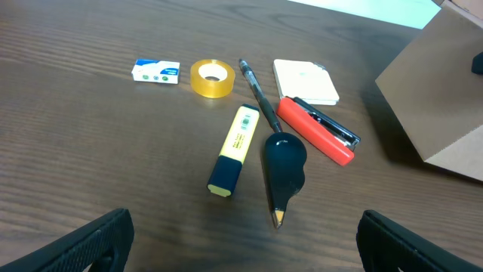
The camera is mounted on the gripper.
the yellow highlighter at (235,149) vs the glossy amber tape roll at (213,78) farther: glossy amber tape roll
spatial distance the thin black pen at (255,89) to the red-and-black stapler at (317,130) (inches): 3.8
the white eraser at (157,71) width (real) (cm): 2.8
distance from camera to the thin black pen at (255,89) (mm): 315
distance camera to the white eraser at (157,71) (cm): 29.3
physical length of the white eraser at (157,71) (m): 0.054
